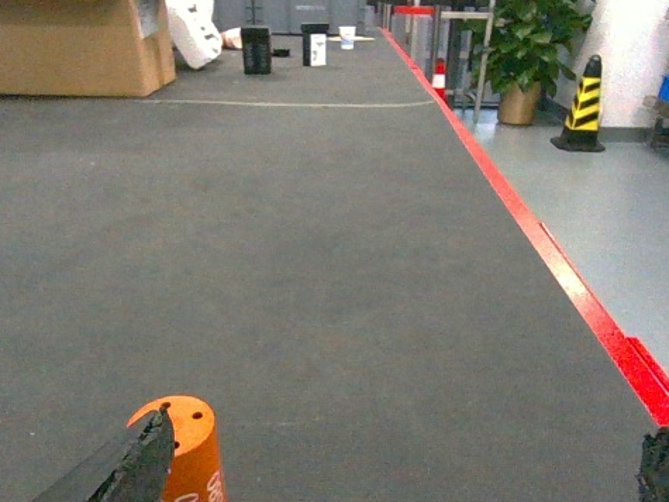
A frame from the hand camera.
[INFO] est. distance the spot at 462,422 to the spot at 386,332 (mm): 127
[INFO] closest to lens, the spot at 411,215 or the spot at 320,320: spot at 320,320
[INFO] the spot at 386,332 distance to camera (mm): 508
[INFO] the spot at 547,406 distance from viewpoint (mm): 419
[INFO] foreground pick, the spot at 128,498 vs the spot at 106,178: spot at 128,498
